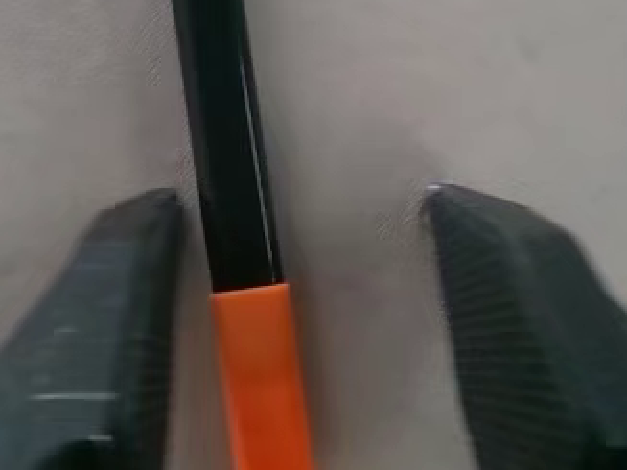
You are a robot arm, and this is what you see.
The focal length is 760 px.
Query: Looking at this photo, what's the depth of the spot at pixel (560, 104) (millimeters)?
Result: approximately 105 millimetres
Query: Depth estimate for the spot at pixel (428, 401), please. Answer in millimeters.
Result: approximately 104 millimetres
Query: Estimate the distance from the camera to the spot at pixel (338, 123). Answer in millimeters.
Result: approximately 101 millimetres
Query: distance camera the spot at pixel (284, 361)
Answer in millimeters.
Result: approximately 97 millimetres
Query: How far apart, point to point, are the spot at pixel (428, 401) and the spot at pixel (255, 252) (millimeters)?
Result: approximately 31 millimetres
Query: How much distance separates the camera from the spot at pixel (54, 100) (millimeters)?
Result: approximately 95 millimetres
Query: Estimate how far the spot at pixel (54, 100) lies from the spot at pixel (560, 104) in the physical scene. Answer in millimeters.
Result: approximately 68 millimetres
